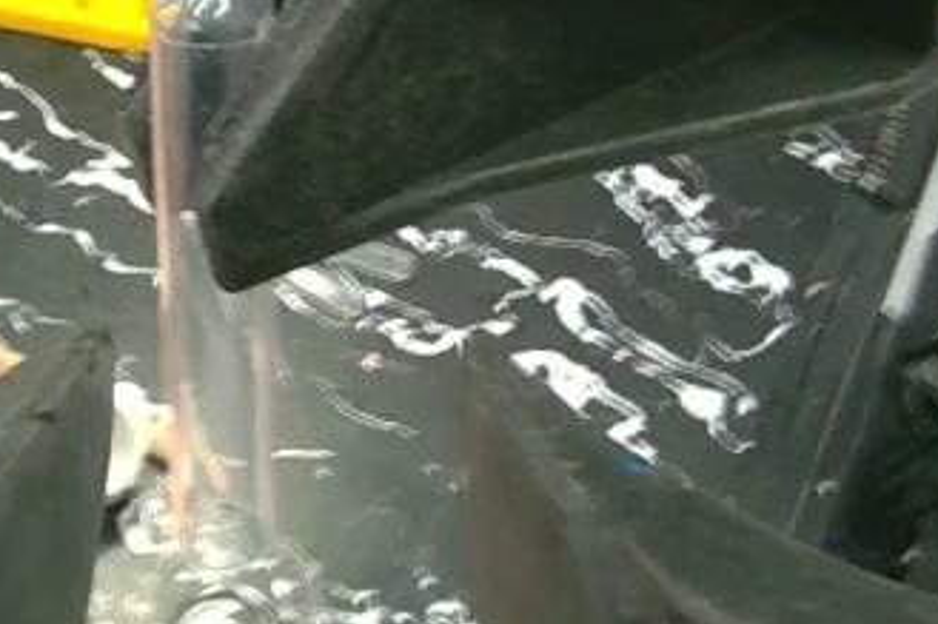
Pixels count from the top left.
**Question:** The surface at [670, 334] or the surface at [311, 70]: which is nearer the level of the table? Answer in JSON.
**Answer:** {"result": "surface at [670, 334]"}

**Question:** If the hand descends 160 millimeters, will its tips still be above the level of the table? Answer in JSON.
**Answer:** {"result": true}

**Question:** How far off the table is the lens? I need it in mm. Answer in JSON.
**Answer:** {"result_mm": 494}

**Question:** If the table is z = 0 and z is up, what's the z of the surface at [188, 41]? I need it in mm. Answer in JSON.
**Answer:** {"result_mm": 400}

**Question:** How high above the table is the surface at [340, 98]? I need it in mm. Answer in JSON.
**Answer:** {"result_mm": 402}

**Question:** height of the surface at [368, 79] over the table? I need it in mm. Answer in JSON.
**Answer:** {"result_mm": 403}

